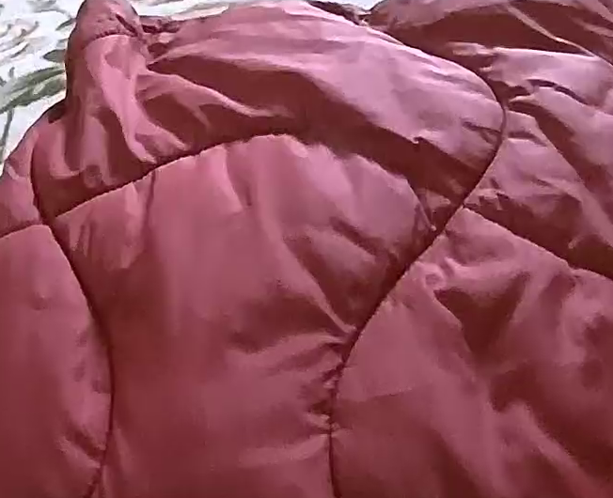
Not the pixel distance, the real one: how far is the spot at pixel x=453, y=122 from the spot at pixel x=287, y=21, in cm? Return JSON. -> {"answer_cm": 10.5}
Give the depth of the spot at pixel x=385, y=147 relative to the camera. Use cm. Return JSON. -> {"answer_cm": 19.4}
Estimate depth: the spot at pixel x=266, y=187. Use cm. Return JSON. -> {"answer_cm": 18.6}
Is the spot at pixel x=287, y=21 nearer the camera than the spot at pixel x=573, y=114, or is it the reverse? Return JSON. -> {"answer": "spot at pixel x=573, y=114"}
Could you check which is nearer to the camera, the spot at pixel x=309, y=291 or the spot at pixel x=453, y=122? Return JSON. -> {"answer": "spot at pixel x=309, y=291"}
